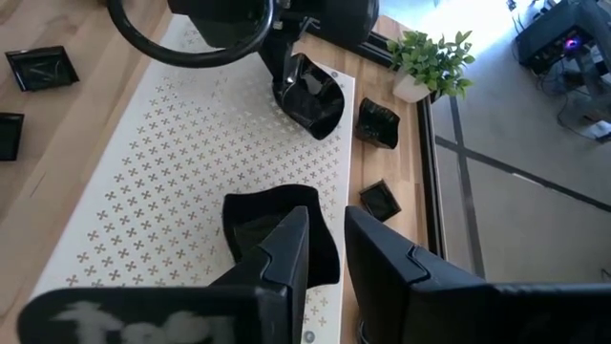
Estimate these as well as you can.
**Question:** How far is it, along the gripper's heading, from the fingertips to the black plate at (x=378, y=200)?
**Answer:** approx. 380 mm

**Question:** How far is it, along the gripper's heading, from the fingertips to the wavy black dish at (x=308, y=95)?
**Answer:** approx. 250 mm

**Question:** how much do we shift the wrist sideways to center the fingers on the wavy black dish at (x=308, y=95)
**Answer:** left by 6 mm

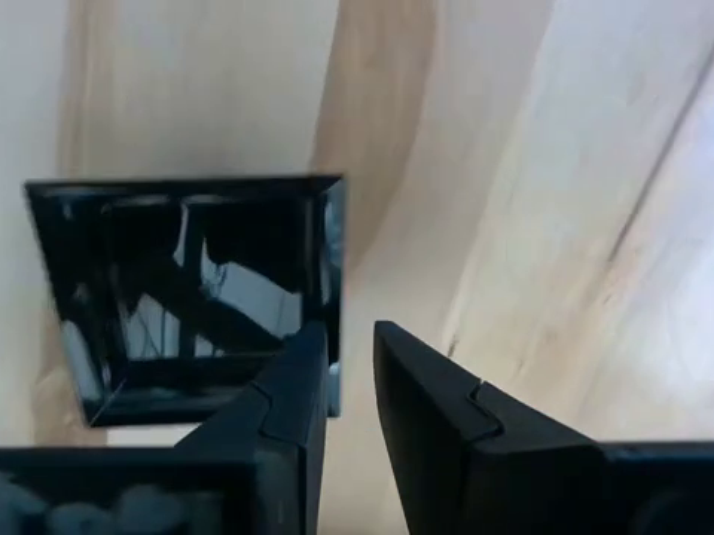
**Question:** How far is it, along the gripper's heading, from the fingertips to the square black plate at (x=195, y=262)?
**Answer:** approx. 5 mm

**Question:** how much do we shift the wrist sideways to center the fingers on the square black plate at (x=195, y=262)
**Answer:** left by 37 mm

